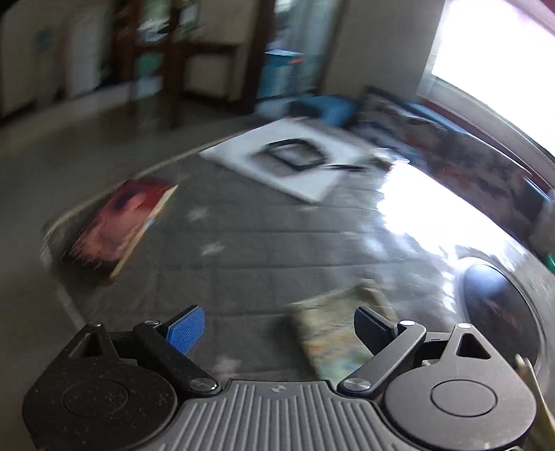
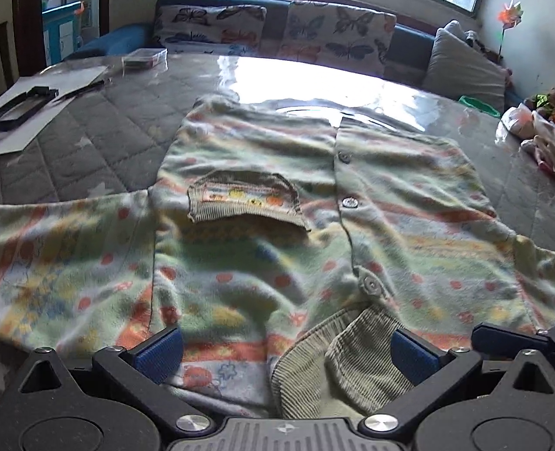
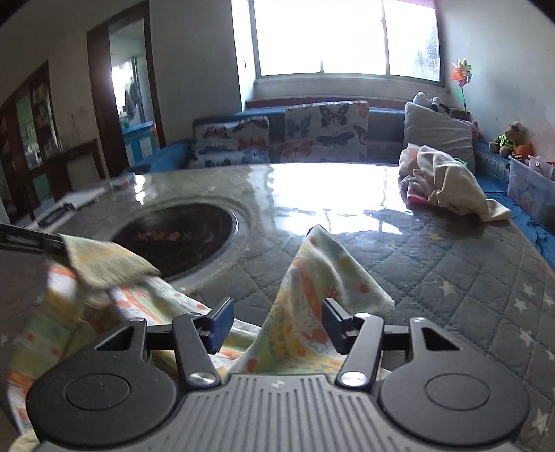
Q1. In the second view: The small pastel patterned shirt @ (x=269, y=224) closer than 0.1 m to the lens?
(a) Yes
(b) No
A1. b

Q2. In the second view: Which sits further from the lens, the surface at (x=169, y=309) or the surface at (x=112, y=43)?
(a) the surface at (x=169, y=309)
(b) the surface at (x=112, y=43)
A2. b

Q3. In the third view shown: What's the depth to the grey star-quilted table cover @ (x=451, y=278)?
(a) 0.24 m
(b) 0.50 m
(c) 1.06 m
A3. a

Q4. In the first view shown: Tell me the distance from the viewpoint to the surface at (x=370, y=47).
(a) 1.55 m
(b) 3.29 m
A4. a

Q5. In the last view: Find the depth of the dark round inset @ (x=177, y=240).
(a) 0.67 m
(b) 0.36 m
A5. b

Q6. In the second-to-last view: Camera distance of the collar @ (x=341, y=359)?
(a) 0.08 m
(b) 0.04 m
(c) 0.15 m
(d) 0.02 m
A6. c

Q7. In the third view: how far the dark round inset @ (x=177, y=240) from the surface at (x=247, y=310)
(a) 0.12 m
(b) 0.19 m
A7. b

